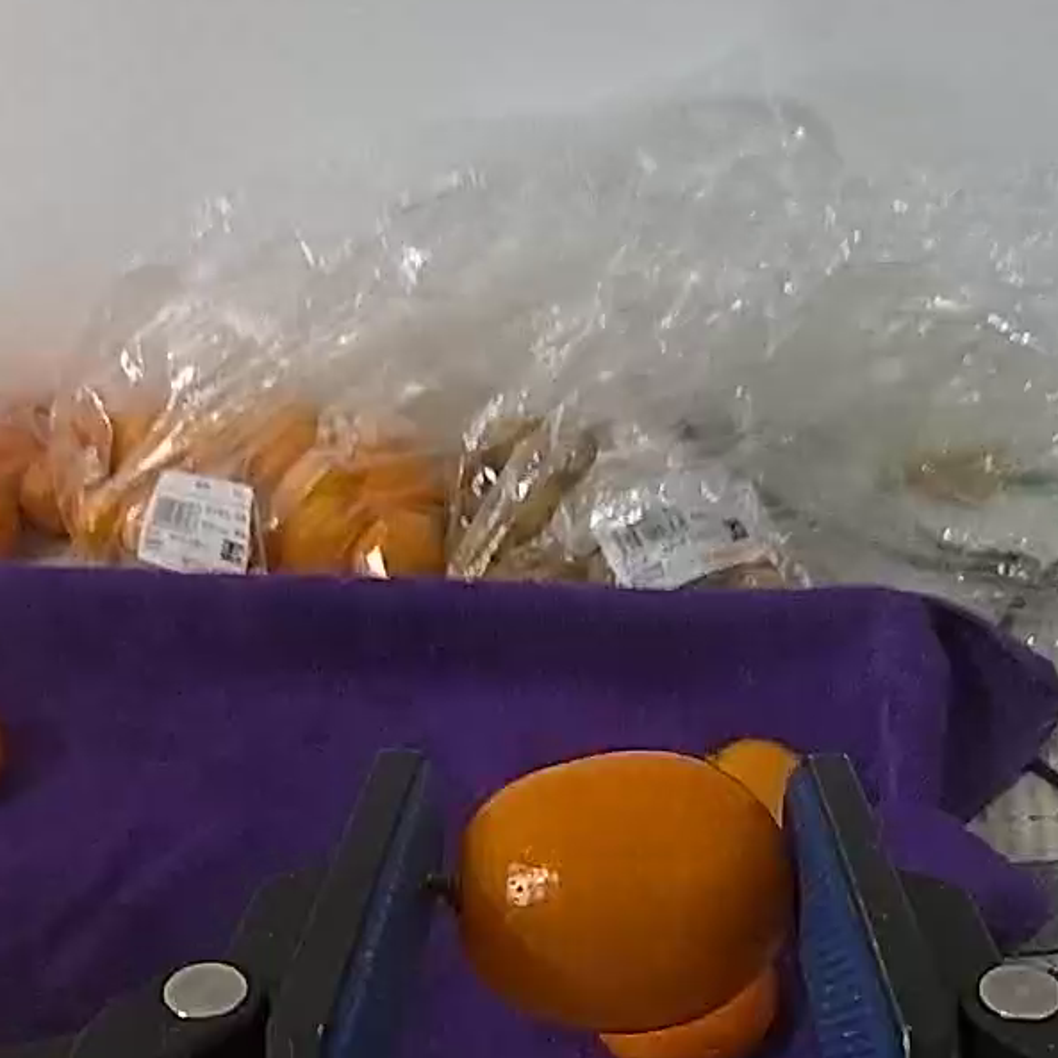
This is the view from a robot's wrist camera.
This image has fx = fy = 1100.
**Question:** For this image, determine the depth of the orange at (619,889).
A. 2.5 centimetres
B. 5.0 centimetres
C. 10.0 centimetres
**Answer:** C

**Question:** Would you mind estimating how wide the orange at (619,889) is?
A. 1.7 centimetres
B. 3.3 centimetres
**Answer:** B

